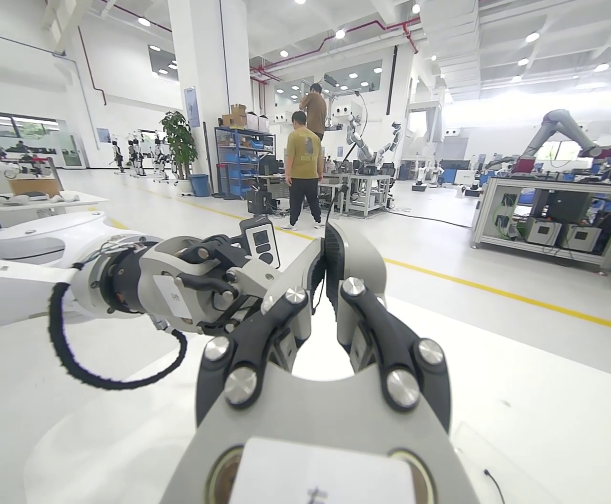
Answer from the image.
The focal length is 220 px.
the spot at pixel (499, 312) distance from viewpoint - 157.8 cm
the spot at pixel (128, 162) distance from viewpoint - 615.3 cm
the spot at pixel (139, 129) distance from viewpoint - 602.2 cm
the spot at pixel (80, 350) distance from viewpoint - 112.8 cm
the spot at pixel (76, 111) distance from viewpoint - 538.0 cm
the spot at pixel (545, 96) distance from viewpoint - 532.3 cm
